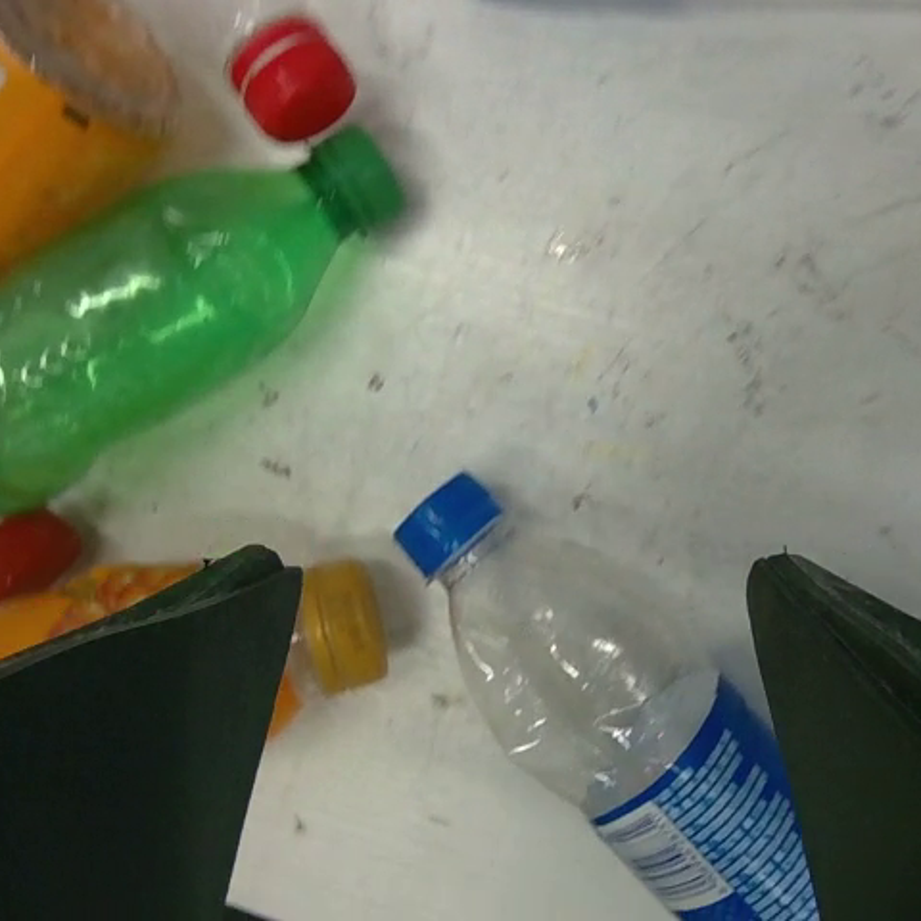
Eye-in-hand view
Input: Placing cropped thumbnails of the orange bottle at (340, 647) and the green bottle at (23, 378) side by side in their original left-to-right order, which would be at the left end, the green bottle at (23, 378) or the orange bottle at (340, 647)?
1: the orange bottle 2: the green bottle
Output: 2
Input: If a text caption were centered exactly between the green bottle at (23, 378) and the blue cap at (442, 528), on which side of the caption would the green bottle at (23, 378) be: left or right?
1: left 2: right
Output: 1
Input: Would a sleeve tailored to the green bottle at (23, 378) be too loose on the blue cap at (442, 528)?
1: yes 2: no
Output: 1
